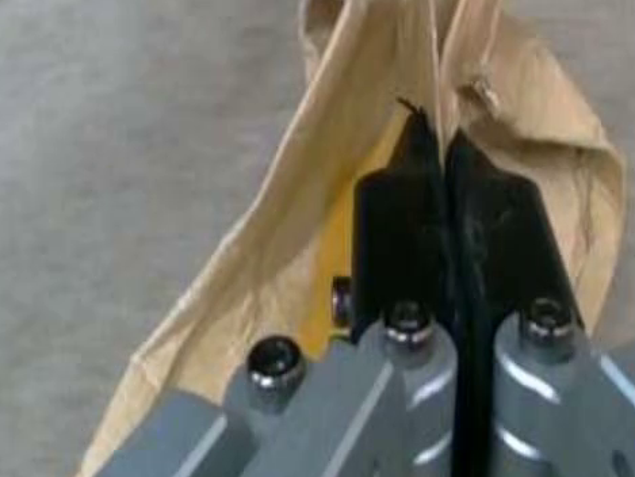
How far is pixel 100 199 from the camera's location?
0.250 metres

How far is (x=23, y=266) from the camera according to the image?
0.251 m

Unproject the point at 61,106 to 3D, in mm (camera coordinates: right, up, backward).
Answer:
(-102, 40, -272)

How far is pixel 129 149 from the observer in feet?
0.830

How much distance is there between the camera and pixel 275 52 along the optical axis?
24.6 centimetres

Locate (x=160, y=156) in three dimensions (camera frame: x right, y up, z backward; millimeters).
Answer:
(-57, 23, -247)

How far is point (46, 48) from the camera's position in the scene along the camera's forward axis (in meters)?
0.286

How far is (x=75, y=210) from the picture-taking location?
252 millimetres

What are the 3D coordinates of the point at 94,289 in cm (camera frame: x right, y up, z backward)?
(-7.7, -1.3, -23.8)

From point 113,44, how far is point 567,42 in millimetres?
180

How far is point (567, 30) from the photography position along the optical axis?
0.208 meters

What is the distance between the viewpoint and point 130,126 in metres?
0.256

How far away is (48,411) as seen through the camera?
0.228m
